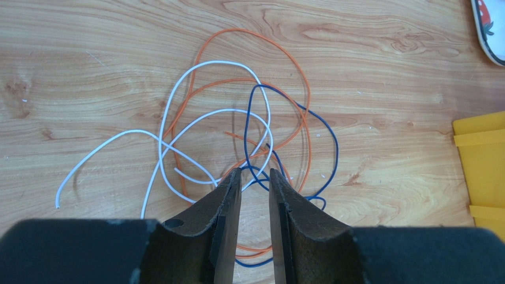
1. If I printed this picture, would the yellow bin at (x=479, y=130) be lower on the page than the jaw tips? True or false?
False.
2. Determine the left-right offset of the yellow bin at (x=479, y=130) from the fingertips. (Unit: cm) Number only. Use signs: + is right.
26.4
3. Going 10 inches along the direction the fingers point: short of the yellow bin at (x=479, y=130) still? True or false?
False.
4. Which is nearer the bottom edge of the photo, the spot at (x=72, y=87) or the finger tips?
The finger tips.
